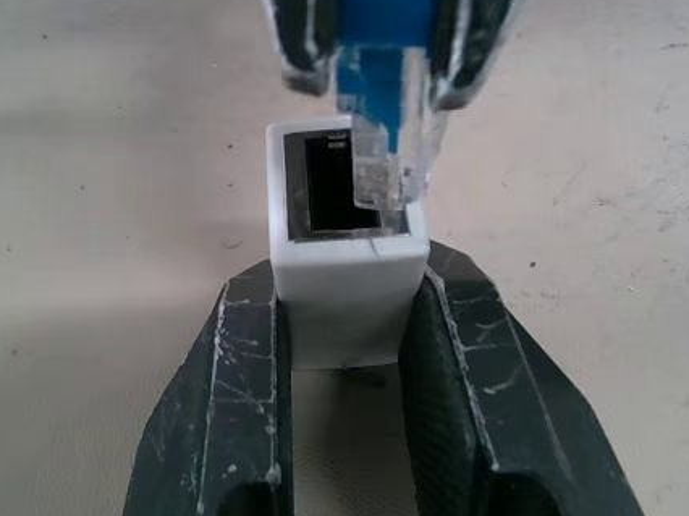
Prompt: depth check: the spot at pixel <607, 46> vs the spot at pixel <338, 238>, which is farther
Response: spot at pixel <607, 46>

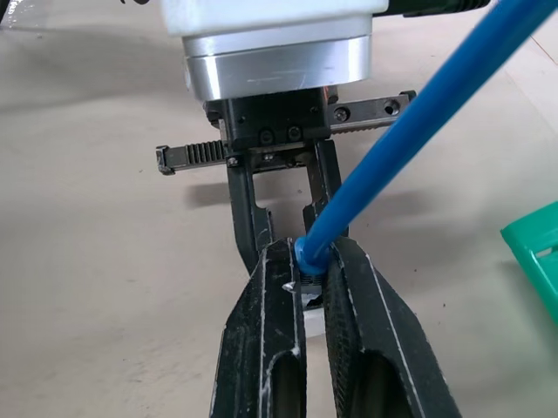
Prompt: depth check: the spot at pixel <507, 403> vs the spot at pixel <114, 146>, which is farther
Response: spot at pixel <114, 146>

